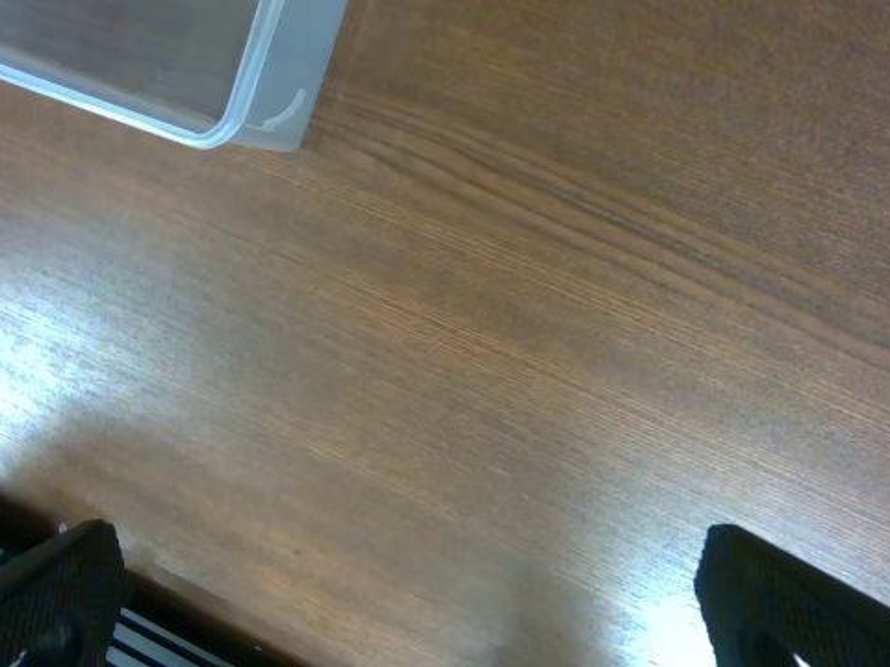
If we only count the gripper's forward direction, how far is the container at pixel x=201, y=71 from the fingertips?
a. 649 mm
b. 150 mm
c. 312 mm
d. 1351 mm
c. 312 mm

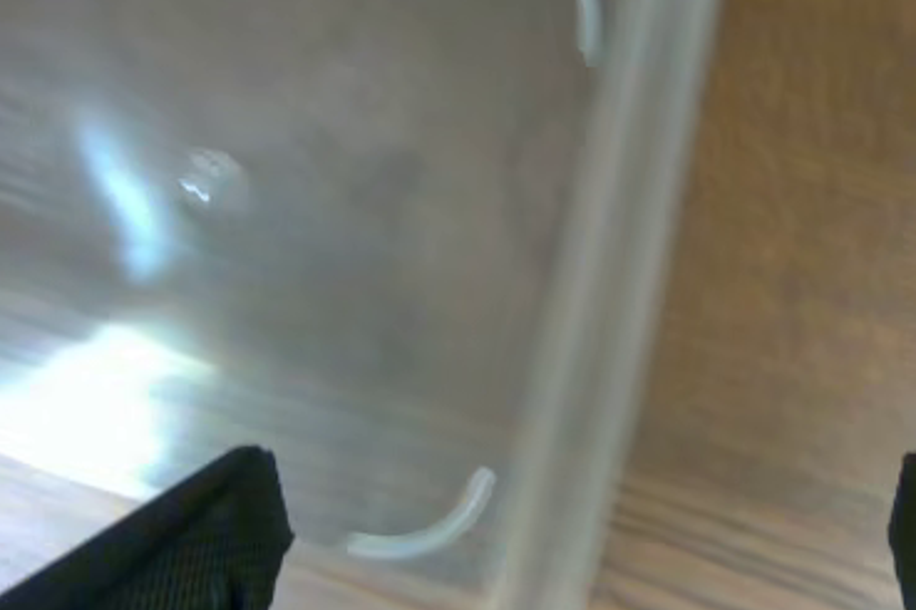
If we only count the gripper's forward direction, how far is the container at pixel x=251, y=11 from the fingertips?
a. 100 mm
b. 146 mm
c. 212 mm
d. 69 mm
a. 100 mm

